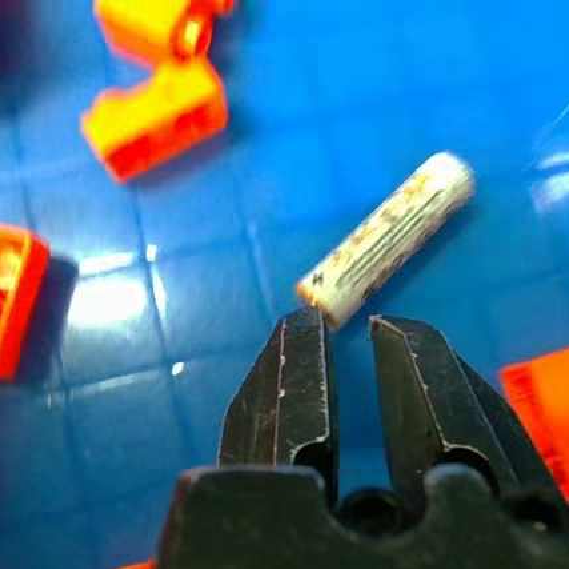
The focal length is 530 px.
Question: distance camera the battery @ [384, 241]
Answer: 11.4cm

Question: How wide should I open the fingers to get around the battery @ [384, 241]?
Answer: 1.3cm

